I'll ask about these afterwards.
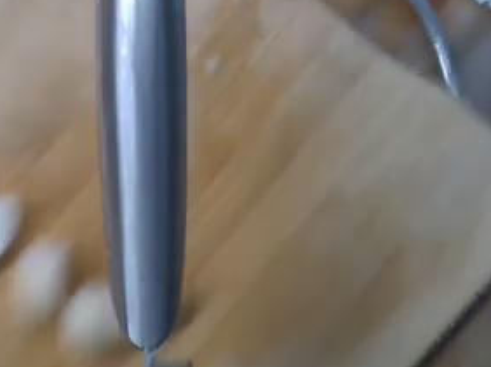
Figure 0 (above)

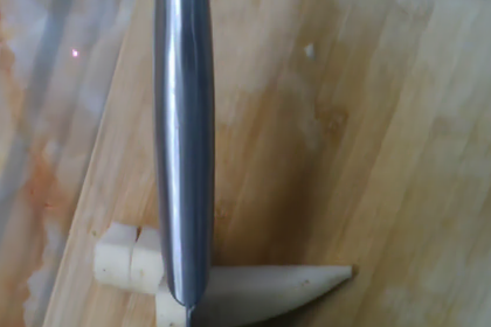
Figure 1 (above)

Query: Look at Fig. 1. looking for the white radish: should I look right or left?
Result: Left.
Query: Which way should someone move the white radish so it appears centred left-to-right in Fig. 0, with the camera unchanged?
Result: Right.
